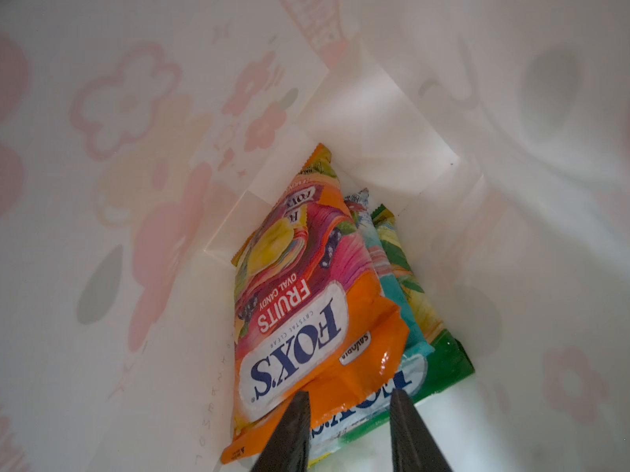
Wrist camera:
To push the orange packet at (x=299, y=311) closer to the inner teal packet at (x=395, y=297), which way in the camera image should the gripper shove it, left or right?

Right.

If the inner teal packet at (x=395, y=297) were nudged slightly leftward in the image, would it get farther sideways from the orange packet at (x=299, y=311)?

No.

